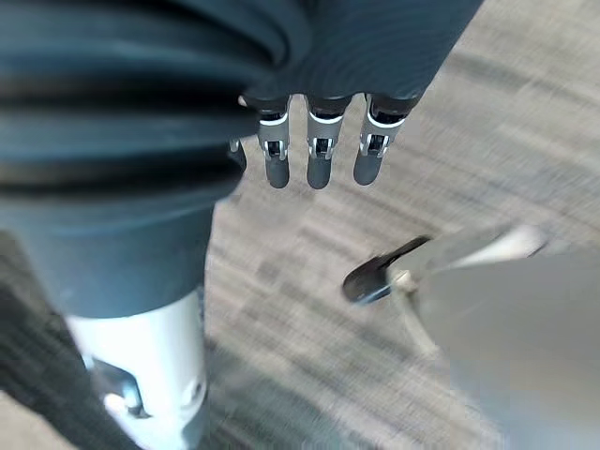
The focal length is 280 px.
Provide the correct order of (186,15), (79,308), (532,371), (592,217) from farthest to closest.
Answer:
(592,217)
(532,371)
(79,308)
(186,15)

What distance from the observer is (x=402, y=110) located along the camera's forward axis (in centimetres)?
11.9

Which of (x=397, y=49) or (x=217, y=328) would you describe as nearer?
(x=397, y=49)

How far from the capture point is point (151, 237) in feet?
0.201

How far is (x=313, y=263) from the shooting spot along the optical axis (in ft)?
1.874

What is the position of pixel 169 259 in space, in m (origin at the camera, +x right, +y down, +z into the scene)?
(-0.029, 0.005, 0.066)

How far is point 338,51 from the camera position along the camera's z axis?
7.0 cm

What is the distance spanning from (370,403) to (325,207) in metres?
0.382

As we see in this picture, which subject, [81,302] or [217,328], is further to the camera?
[217,328]

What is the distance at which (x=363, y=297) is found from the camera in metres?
0.518

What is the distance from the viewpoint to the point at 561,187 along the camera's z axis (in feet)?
1.603

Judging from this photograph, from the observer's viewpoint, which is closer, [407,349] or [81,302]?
[81,302]

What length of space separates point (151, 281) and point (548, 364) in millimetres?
198

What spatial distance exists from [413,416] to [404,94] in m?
0.595

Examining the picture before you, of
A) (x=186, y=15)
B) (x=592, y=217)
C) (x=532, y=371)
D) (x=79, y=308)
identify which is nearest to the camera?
(x=186, y=15)

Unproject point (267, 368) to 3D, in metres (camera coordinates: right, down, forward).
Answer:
(-0.051, 0.271, 0.576)

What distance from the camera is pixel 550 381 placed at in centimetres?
14.3

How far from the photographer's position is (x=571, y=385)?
0.135 meters

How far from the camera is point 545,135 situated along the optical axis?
0.497m

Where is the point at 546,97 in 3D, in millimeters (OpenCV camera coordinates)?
(454, -247, 499)

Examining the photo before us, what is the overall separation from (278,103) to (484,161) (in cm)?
53.6

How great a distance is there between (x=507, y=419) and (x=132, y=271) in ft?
0.631

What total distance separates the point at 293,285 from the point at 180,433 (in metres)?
0.491
